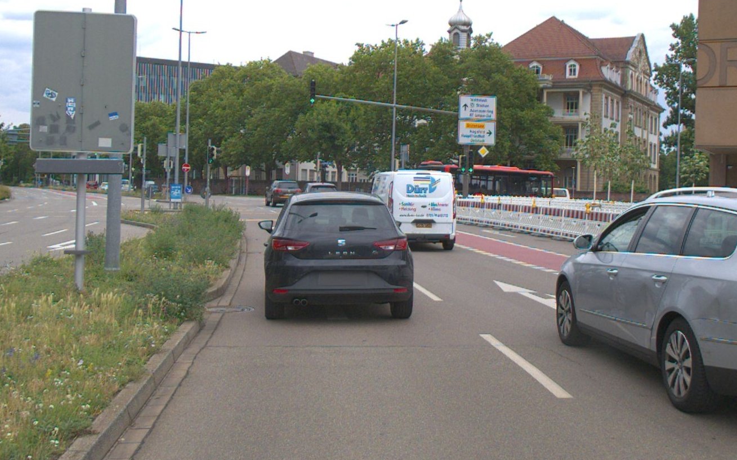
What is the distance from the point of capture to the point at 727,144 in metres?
28.7

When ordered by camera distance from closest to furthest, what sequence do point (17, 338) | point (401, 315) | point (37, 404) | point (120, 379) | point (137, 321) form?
1. point (37, 404)
2. point (120, 379)
3. point (17, 338)
4. point (137, 321)
5. point (401, 315)

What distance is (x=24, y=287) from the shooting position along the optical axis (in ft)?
34.9

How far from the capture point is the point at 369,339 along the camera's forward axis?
926cm

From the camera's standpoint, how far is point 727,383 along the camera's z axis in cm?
582

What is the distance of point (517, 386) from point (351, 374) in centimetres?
132

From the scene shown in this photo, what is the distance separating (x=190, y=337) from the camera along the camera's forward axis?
8.72m

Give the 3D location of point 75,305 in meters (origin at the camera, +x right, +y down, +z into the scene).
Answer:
(-3.05, 0.75, 9.44)

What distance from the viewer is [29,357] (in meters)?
6.50

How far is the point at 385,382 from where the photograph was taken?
7006 mm

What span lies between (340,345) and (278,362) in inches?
48.0

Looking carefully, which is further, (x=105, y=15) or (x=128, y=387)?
(x=105, y=15)

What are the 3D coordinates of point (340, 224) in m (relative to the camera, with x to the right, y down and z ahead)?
(-0.30, -0.05, 9.64)

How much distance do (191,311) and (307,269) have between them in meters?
1.27

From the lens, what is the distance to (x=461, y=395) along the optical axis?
6686 millimetres

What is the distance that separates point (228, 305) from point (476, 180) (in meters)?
48.6

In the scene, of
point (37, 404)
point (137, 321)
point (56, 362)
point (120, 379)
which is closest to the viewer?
point (37, 404)

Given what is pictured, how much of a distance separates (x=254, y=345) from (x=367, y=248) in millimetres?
1595

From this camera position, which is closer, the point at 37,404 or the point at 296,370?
the point at 37,404

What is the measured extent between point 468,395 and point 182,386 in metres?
2.10

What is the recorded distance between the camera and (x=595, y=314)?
27.4 ft

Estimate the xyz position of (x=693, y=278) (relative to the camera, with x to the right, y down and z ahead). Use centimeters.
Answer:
(221, 31, 624)

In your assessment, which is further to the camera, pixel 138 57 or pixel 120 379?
pixel 138 57
